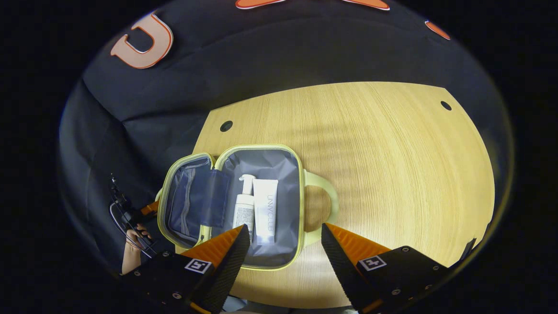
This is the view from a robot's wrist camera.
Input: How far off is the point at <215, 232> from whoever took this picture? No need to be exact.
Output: 0.28 meters
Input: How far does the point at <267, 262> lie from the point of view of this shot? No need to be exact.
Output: 0.24 meters
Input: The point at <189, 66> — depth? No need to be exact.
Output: 0.31 meters
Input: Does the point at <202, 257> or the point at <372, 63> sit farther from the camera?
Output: the point at <372, 63>
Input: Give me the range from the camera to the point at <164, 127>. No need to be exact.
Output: 0.51 meters
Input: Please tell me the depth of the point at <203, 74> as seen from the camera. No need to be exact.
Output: 0.36 meters
